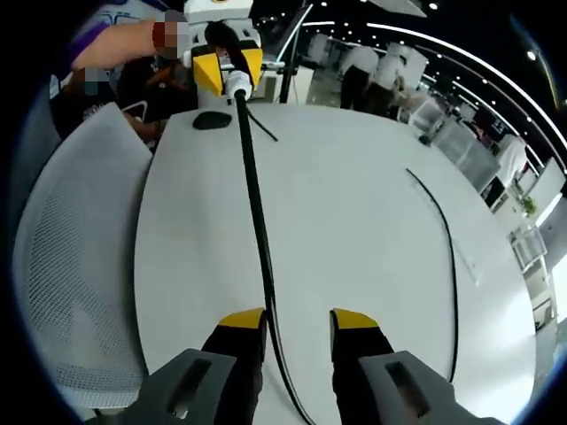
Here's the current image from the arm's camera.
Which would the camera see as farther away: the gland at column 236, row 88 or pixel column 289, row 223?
pixel column 289, row 223
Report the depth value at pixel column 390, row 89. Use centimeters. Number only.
228
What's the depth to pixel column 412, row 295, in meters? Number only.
0.22
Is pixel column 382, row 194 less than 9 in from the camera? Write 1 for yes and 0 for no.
0
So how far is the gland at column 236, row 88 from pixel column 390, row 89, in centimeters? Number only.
347
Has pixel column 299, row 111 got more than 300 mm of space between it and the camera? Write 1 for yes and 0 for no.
1
